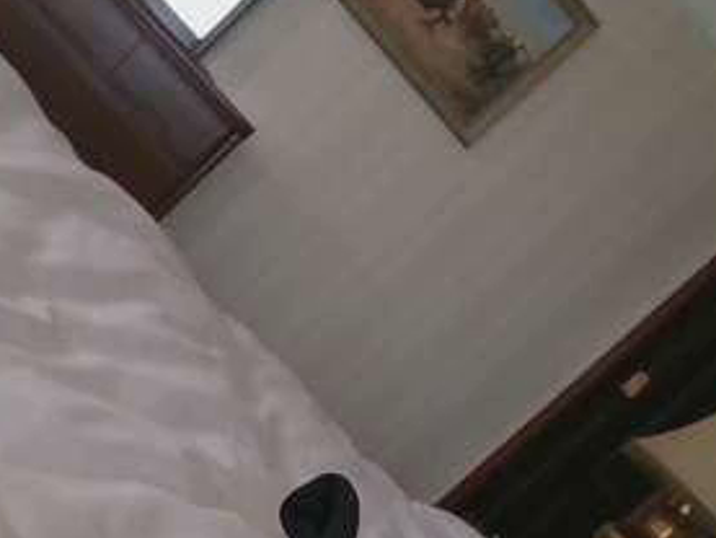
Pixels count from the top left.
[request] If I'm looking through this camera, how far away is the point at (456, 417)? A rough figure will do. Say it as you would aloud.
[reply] Three hundred eighty-four centimetres
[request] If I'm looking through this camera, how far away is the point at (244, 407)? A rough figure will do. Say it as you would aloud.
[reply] Ninety-six centimetres
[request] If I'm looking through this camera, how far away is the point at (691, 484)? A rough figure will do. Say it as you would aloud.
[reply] Two hundred forty-eight centimetres
